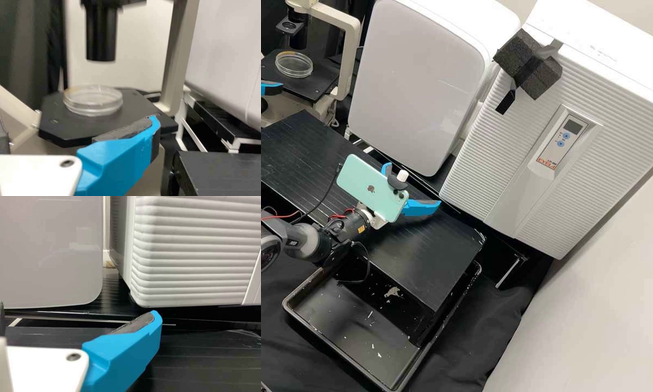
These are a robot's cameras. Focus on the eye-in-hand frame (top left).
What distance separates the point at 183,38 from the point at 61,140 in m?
0.238

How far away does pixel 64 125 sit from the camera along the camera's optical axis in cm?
23.6

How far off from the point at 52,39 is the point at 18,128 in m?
0.775

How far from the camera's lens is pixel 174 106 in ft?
1.120

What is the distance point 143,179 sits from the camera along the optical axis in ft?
1.049

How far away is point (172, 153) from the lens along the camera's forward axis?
47.9cm

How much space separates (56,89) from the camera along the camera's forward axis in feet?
3.317

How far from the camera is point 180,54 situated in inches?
12.18

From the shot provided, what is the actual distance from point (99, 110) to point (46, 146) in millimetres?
85

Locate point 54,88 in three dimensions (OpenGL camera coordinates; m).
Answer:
(-0.405, 0.044, -1.007)

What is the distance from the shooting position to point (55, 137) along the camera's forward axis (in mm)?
215

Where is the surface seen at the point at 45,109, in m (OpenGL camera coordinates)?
(-0.125, -0.019, -0.274)

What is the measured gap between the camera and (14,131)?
0.263 meters

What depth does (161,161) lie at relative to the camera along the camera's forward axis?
32.6 cm

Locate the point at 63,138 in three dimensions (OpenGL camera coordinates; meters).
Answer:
(-0.075, -0.048, -0.210)

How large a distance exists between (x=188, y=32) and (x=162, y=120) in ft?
0.485

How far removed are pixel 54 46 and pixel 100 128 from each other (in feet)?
2.712
